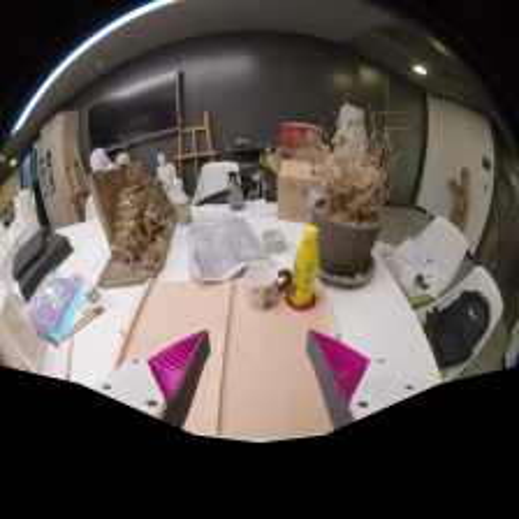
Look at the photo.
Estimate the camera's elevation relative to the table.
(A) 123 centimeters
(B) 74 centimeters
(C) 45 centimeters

C

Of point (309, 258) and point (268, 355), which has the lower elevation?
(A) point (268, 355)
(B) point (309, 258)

A

